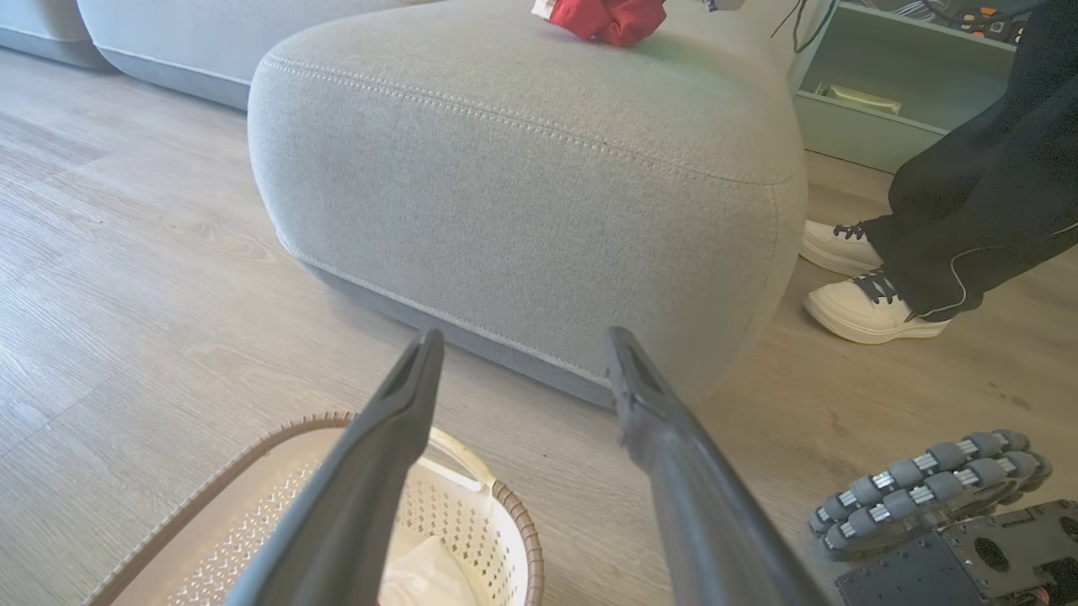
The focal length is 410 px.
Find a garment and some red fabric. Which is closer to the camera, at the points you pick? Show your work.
Garment: at (982, 220), depth ≈ 56.1 cm
Red fabric: at (600, 26), depth ≈ 39.3 cm
Depths: 39.3 < 56.1
Answer: red fabric
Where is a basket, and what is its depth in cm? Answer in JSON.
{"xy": [181, 569], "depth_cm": 25.8}
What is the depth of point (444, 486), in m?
0.317
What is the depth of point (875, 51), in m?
1.253
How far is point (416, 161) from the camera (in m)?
0.357
